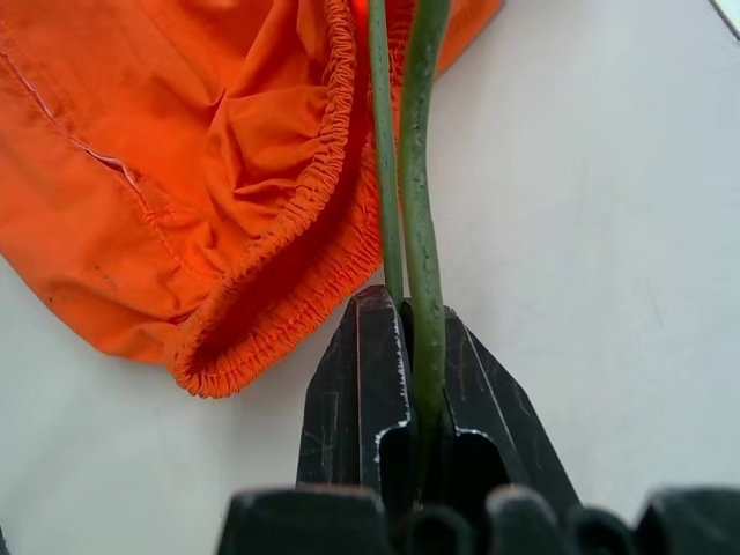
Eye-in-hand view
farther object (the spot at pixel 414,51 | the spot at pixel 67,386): the spot at pixel 67,386
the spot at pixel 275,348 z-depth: 11 cm
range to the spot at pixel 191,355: 11 cm
